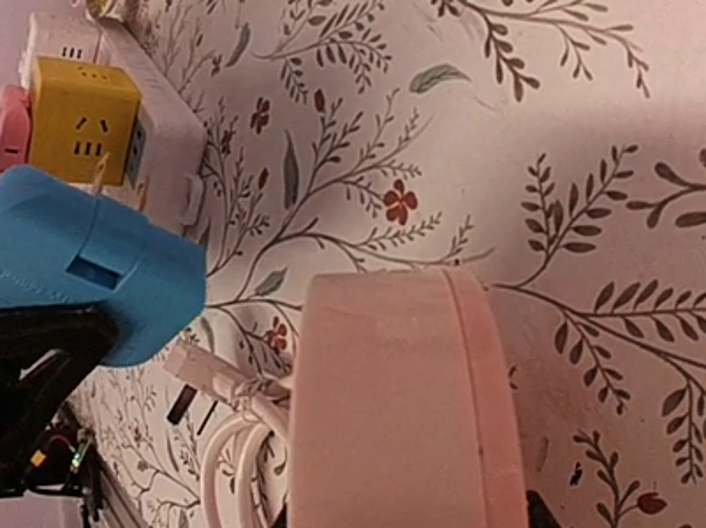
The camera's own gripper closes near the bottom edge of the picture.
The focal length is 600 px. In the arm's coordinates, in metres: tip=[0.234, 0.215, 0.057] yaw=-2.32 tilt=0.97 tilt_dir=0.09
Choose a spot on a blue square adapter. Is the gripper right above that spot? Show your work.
Blue square adapter: at (50, 243)
Going straight down, the gripper lands at: (581, 457)
Offset right in the image: about -0.076 m
Offset up in the image: about 0.052 m
Image right, in the arm's axes = (cos(yaw), sin(yaw)) = (cos(-2.32), sin(-2.32)) = (-0.681, -0.732)
Image up, in the arm's axes = (-sin(yaw), cos(yaw)) = (0.732, -0.681)
Move = offset right * image right + offset up * image up = -0.076 * (-0.681, -0.732) + 0.052 * (0.732, -0.681) = (0.090, 0.020) m
Target = tip + move = (0.234, 0.215) + (0.090, 0.020) = (0.324, 0.235) m
Distance to move = sqrt(0.090^2 + 0.020^2) = 0.092 m
Lined up (within 0.02 m)? 0.092 >= 0.02, so no
